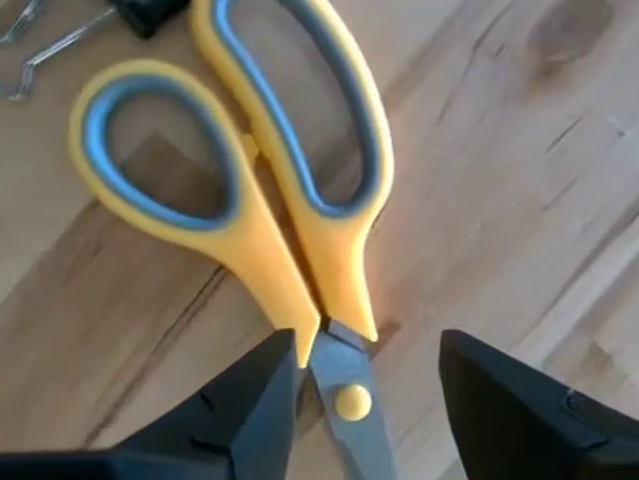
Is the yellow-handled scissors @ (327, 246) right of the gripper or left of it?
Looks like left.

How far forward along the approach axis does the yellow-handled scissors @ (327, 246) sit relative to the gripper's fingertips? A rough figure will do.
Estimated 0.03 meters.

